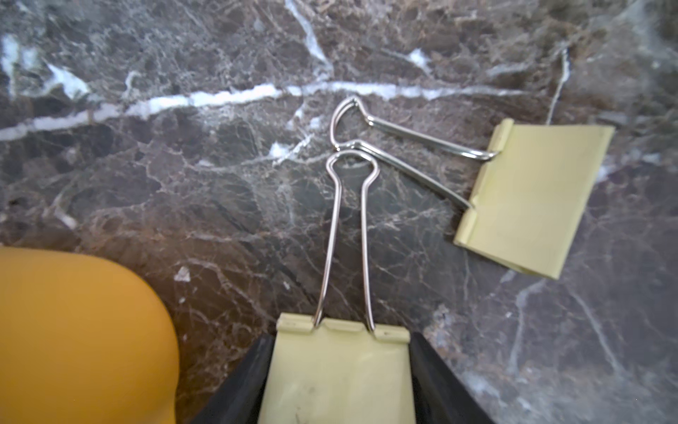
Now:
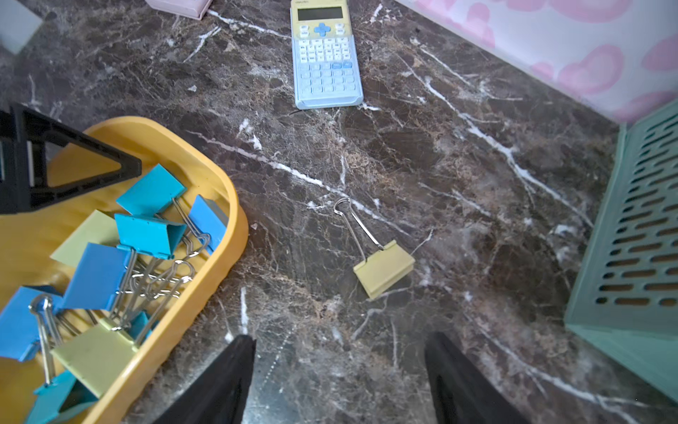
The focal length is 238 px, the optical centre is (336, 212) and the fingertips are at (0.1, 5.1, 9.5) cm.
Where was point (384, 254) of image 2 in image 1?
[504, 164]
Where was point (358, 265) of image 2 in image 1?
[466, 223]
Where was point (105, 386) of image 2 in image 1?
out of view
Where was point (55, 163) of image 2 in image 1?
out of view
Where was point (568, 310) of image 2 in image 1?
out of view
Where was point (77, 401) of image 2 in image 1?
out of view
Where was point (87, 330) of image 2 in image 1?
out of view
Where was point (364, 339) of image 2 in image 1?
[535, 358]
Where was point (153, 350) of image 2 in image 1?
out of view
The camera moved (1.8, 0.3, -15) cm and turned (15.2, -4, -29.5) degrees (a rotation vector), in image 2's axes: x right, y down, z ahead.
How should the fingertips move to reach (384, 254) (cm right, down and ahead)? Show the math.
Match in image 1: (504, 164)
Lens distortion: small
Corrected for the turn = (504, 164) rotated by (-15.2, 4, 29.5) degrees = (521, 325)
Disparity in x = 521 - 384 = 137 px
Pixels from centre = 521 - 336 = 185 px
Depth = (focal length · move right - pixels from centre · move ahead) / disparity = (238 · 1.8 - 185 · (-15)) / 137 = (428.4 - (-2775)) / 137 = 3203.4 / 137 = 23.4 cm
Right of the camera ≈ 4.7 cm
Down from the camera ≈ 3.8 cm
Offset = (right, down, depth) - fingertips = (4.7, 3.8, 23.4) - (0.1, 5.1, 9.5) = (4.6, -1.3, 13.9) cm
Between the fingers? no
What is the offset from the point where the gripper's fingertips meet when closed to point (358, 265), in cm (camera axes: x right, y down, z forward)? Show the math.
Match in image 1: (466, 223)
Lens distortion: small
Corrected for the turn = (466, 223) rotated by (-15.2, 4, 29.5) degrees = (458, 365)
Disparity in x = 458 - 358 = 100 px
Pixels from centre = 458 - 336 = 122 px
Depth = (focal length · move right - pixels from centre · move ahead) / disparity = (238 · 1.8 - 122 · (-15)) / 100 = (428.4 - (-1830)) / 100 = 2258.4 / 100 = 22.6 cm
Right of the camera ≈ 2.1 cm
Down from the camera ≈ 4.7 cm
Offset = (right, down, depth) - fingertips = (2.1, 4.7, 22.6) - (0.1, 5.1, 9.5) = (2.0, -0.4, 13.1) cm
Between the fingers? no
